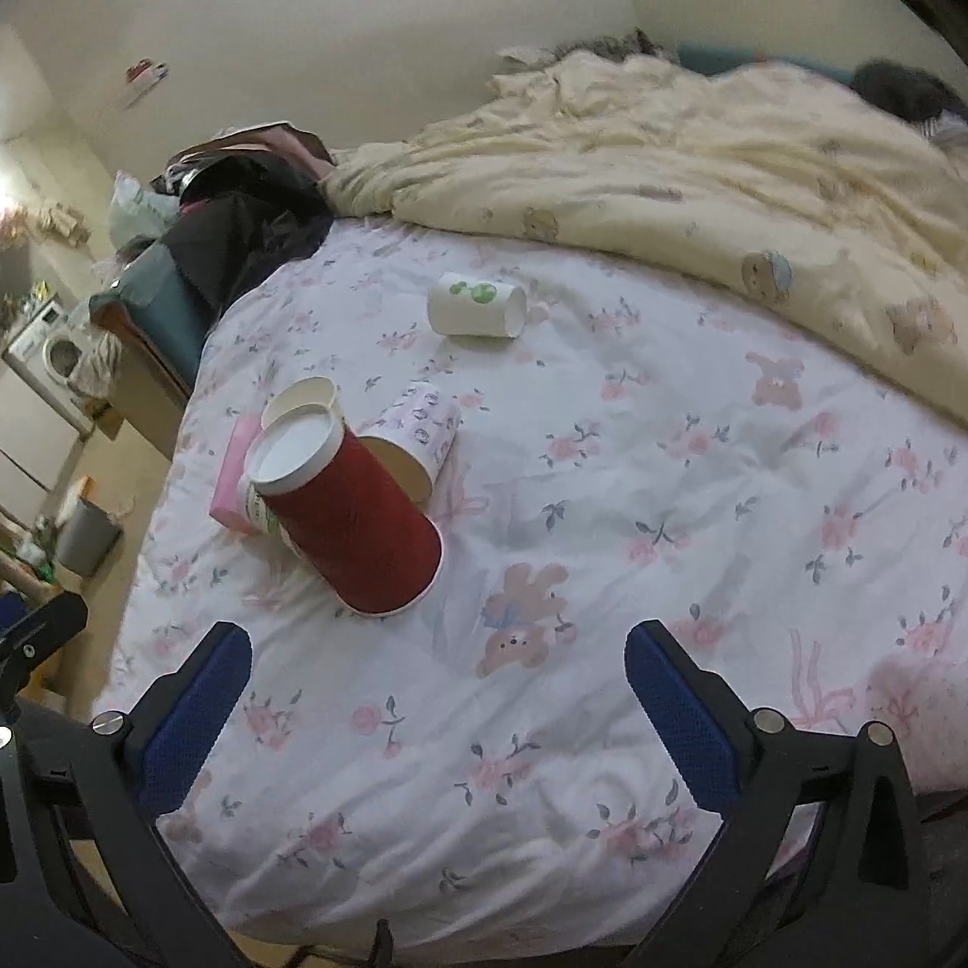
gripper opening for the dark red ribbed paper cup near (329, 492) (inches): 3
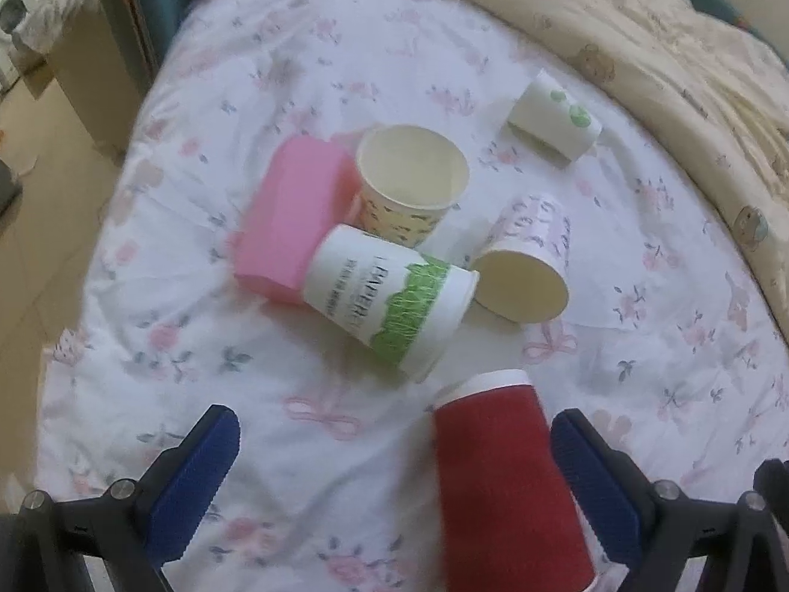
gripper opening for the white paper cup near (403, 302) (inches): 2
